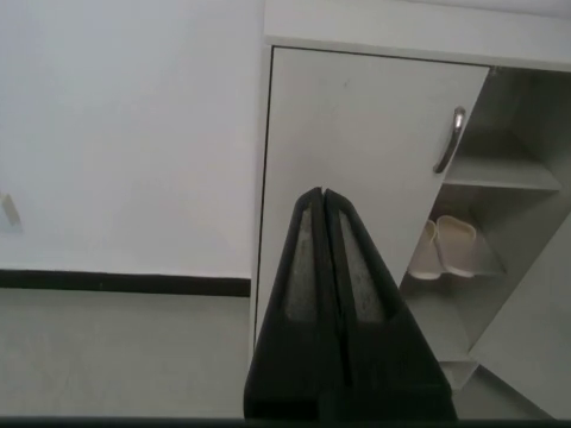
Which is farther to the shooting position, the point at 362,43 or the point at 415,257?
the point at 415,257

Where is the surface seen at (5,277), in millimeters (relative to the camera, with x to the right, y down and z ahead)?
(-654, 149, 905)

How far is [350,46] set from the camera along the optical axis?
1.206ft

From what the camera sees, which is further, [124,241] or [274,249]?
[124,241]

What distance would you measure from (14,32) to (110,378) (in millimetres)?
653

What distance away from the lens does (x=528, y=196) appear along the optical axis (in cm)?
64.5

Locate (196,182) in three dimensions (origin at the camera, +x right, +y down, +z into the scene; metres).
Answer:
(-0.175, -0.062, 0.768)

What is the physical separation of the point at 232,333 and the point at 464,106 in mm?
691

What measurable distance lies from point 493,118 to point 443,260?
280 mm

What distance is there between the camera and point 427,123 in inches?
16.75

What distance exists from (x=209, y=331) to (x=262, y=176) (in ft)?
1.849

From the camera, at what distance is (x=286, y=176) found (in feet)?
1.482

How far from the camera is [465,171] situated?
585 mm

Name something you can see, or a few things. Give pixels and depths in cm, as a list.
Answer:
- cream slippers [444,247]: 72.2 cm

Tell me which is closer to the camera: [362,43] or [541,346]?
[362,43]

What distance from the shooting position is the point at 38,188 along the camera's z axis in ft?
2.523

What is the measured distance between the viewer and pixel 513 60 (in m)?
0.385

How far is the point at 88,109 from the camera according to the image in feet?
2.213
